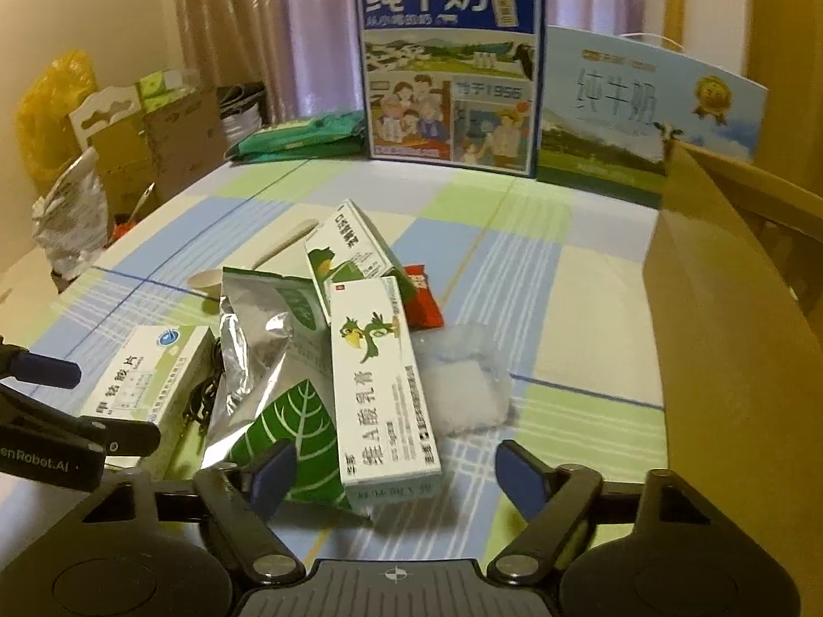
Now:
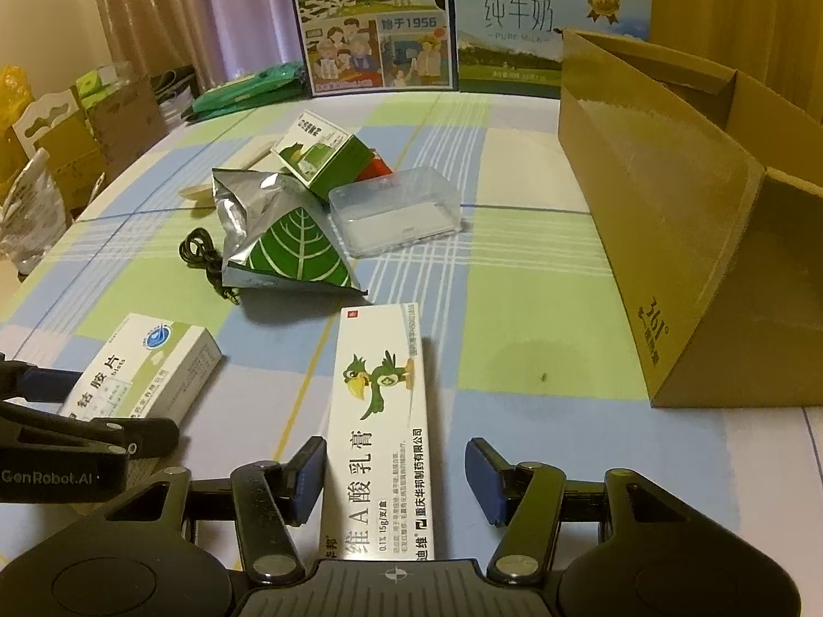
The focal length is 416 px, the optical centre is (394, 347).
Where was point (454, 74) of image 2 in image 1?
[533, 159]
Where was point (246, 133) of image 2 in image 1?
[288, 196]
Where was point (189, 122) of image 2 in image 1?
[234, 163]
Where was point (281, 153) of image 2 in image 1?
[310, 255]
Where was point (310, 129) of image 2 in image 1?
[347, 234]
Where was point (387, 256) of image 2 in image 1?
hidden
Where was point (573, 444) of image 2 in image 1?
out of view
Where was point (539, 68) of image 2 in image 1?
[630, 167]
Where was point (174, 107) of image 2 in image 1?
[238, 124]
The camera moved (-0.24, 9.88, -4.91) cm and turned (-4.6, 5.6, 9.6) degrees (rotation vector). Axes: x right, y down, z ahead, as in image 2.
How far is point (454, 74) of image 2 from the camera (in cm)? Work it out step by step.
In image 1: (533, 159)
Lens distortion: too large to triangulate
Depth ≈ 49.1 cm
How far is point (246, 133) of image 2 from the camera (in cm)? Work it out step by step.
In image 1: (288, 196)
Lens distortion: too large to triangulate
Depth ≈ 47.9 cm
